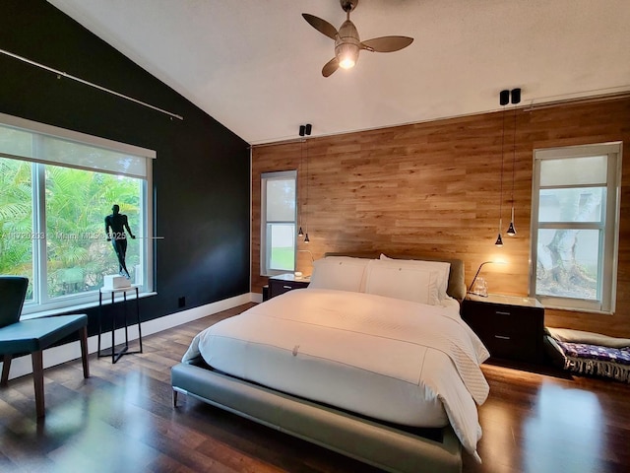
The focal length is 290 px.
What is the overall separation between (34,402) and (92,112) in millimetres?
2563

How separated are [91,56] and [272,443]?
377cm

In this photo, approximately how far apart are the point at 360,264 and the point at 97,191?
2.95m

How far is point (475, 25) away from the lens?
2273 millimetres

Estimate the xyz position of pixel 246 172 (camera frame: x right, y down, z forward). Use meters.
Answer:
(-1.15, -1.06, 4.89)

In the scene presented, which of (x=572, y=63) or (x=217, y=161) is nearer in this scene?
(x=572, y=63)

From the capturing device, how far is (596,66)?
256cm

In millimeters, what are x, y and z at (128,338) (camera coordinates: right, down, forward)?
(-2083, 1138, 3266)

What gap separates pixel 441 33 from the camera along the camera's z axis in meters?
2.38

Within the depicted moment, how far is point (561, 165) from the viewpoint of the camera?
126 inches

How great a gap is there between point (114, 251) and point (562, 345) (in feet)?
15.3

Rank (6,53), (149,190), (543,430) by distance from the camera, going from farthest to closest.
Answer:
1. (149,190)
2. (6,53)
3. (543,430)

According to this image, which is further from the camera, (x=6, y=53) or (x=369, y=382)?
(x=6, y=53)

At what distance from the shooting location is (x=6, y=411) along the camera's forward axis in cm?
202

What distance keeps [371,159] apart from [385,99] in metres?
0.85

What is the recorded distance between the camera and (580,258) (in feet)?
10.4

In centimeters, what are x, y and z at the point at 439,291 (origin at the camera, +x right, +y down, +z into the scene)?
(125, 55, 294)

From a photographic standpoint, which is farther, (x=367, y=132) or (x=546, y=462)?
(x=367, y=132)

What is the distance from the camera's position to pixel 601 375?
2.55m

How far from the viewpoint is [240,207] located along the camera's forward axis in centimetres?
480

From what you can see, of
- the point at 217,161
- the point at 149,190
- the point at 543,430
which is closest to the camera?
the point at 543,430

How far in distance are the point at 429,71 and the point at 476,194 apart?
4.93 feet

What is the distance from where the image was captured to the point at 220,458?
166 cm
